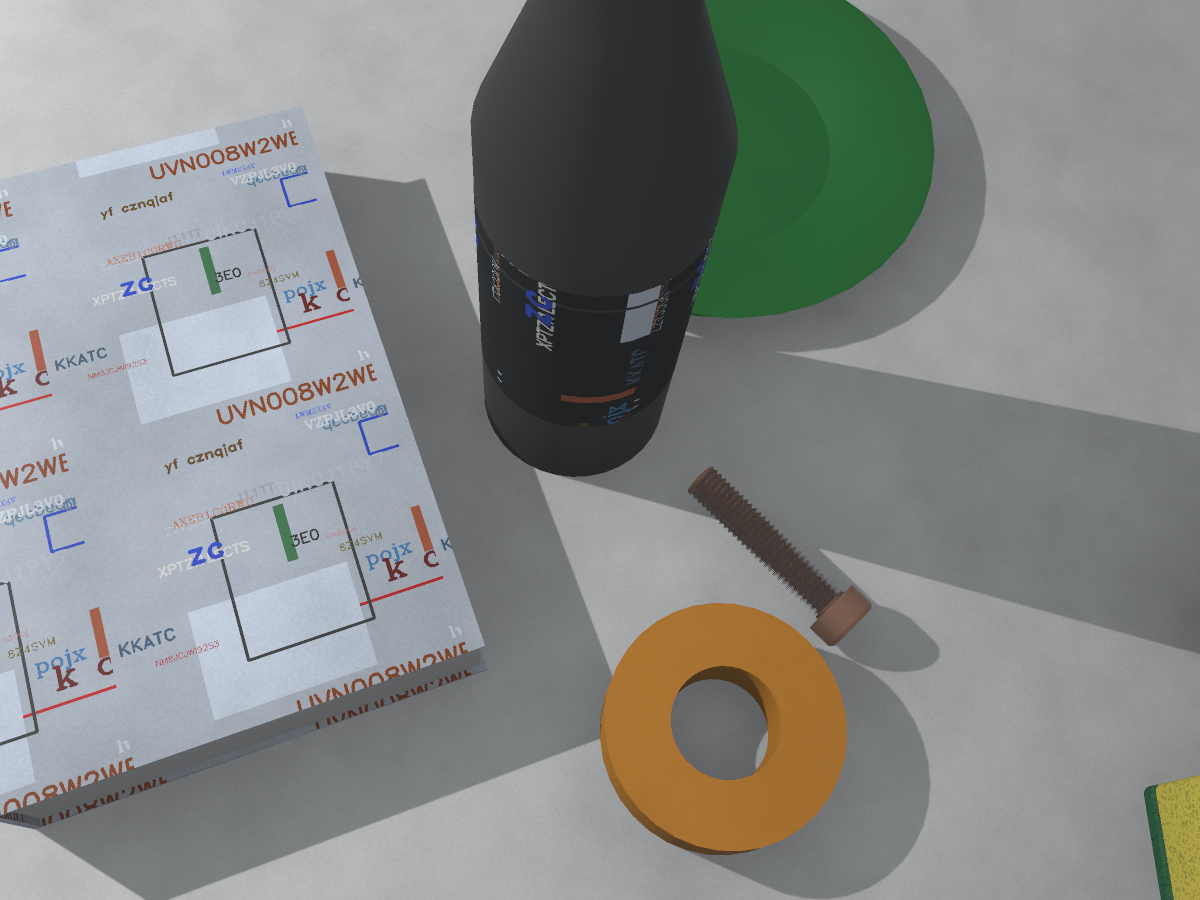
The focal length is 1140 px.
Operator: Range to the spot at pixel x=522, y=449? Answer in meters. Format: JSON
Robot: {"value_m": 0.363}
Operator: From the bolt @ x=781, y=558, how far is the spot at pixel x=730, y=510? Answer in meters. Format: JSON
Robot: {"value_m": 0.021}
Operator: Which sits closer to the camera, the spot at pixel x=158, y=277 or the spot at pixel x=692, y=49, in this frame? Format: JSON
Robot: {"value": "spot at pixel x=692, y=49"}
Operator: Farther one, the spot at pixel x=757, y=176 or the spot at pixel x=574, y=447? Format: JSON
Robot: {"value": "spot at pixel x=757, y=176"}
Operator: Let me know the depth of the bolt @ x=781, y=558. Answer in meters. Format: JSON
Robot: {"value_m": 0.352}
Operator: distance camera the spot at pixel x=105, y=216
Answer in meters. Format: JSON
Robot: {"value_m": 0.360}
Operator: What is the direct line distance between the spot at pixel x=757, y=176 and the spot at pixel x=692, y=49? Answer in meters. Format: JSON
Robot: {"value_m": 0.203}
